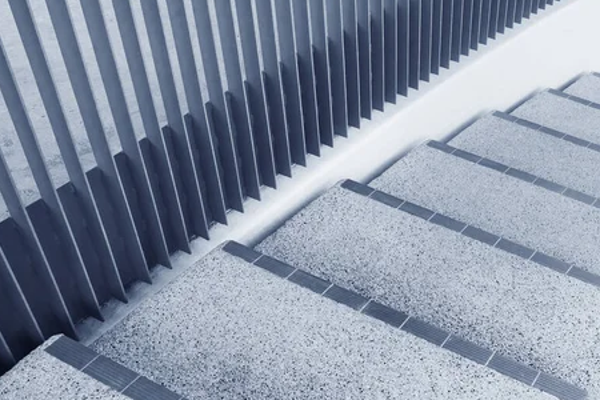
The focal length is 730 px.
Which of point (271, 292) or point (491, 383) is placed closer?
point (491, 383)

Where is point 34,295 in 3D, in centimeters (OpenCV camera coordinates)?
(-92, 33, 256)

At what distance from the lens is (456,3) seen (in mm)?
4461

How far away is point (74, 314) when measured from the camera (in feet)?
9.08

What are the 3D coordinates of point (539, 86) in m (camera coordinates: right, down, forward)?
(1.93, -0.92, 5.88)

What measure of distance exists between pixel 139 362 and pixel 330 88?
1.66 meters

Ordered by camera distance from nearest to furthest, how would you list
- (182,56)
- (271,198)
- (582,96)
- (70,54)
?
(70,54) < (182,56) < (271,198) < (582,96)

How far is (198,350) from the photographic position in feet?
8.59

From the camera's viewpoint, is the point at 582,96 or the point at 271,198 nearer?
the point at 271,198

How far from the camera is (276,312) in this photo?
2.73 metres

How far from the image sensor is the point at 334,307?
108 inches

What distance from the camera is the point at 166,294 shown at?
2888 mm

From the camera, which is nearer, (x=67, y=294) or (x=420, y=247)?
(x=67, y=294)

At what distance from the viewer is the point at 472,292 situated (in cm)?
291

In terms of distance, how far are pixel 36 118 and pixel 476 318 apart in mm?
2028

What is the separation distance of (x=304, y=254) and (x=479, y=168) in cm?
128

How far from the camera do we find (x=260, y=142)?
133 inches

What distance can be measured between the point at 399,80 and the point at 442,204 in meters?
0.90

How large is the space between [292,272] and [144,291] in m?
0.61

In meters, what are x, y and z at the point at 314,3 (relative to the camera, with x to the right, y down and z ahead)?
(0.06, -0.89, 3.33)

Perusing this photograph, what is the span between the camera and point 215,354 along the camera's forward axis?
259cm

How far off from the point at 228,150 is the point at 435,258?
100 cm

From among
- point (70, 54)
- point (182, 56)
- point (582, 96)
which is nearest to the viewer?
point (70, 54)
